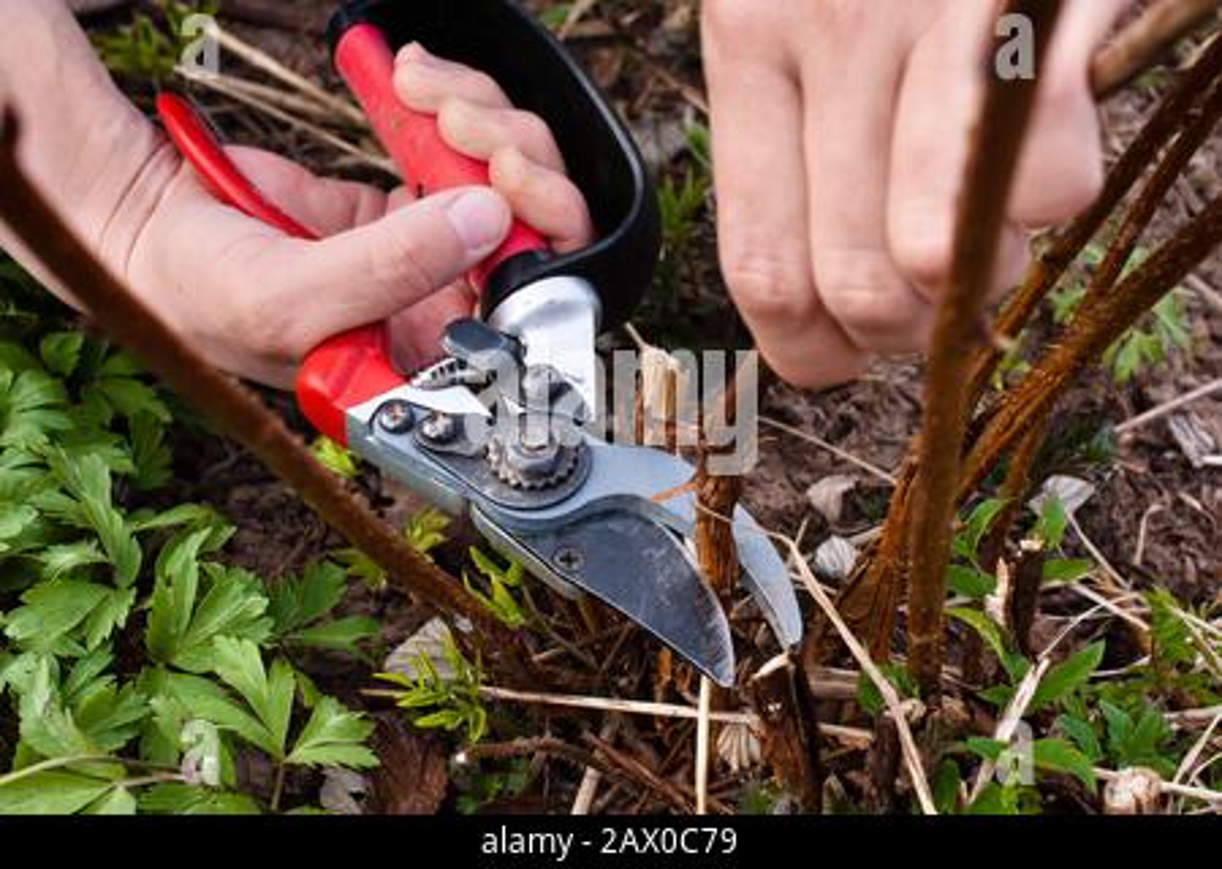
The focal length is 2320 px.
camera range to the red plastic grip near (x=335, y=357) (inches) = 24.8
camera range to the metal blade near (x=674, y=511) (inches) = 23.1
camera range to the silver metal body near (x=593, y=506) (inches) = 23.4
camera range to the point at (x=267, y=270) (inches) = 25.1
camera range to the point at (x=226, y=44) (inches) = 32.0
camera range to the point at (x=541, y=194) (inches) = 26.0
